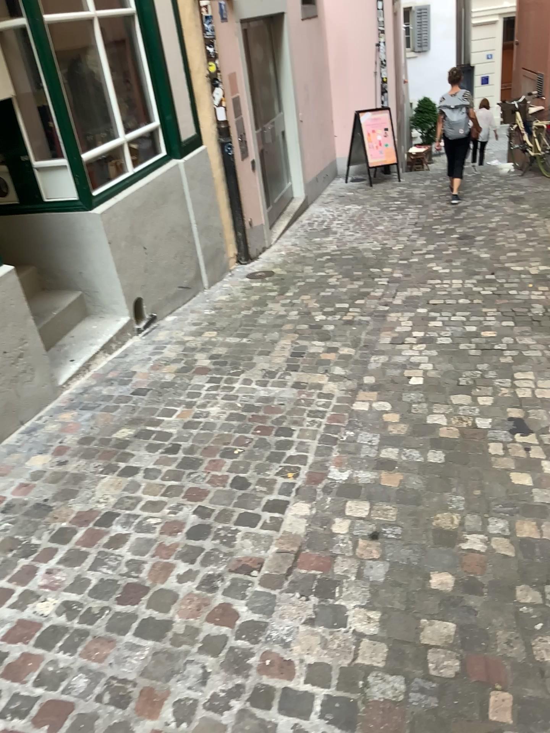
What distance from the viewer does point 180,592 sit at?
198cm

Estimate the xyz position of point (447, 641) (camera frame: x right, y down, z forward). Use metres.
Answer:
(0.49, 0.81, 1.74)

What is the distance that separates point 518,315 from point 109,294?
8.95 ft

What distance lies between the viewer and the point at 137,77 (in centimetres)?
434

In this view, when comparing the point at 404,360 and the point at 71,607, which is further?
the point at 404,360

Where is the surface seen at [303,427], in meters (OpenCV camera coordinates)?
(0.14, 0.33, 2.94)

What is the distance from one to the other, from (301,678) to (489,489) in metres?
1.09

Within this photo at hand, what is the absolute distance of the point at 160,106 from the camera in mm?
4582

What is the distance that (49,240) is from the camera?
3.98 meters

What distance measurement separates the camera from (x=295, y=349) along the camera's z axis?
3.84 metres

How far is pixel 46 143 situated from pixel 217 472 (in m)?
2.41

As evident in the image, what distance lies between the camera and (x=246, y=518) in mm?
2328

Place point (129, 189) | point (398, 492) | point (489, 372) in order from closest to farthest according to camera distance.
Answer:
point (398, 492) < point (489, 372) < point (129, 189)

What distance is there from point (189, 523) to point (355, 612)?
74 cm

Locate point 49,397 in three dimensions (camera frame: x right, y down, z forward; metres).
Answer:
(-1.20, 0.21, 3.27)

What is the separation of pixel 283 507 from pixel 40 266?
2485 millimetres

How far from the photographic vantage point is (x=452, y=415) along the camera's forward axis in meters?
2.91

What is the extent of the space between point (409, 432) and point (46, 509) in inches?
63.2

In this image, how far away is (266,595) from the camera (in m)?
1.96

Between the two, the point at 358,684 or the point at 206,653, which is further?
the point at 206,653

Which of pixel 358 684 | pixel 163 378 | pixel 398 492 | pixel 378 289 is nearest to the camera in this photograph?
pixel 358 684

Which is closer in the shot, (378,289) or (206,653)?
(206,653)

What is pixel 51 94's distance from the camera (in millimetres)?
3465
